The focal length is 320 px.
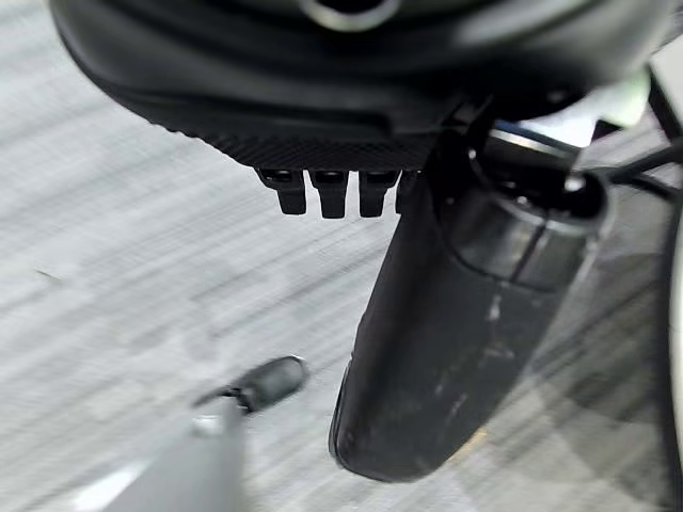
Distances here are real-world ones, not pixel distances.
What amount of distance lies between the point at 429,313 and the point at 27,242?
0.722 metres

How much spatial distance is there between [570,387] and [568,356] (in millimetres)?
62

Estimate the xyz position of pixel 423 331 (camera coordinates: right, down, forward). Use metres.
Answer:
(0.013, 0.012, 0.064)

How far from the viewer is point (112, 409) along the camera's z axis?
1.698ft

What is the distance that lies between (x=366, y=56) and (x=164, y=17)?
2.8cm

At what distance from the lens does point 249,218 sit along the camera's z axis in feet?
1.923

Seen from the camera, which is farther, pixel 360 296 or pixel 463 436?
pixel 360 296

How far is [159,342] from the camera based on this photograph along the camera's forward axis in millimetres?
539

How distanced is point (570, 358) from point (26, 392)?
0.974m

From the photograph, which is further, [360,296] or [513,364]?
[360,296]

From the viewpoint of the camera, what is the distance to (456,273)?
57mm

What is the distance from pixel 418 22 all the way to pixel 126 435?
676 millimetres

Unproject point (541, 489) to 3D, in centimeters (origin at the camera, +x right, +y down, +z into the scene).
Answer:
(35.9, 42.5, 62.5)

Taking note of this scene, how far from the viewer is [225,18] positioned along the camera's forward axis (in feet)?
0.142

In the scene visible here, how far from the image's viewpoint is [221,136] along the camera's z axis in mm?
69

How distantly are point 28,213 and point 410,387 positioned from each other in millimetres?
732

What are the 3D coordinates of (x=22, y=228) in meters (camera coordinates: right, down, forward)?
(-0.549, -0.068, 0.526)

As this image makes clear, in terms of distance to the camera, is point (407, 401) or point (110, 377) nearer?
point (407, 401)

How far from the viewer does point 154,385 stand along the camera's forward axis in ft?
1.740

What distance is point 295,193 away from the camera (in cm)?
13.8

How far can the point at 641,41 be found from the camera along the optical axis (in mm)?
44
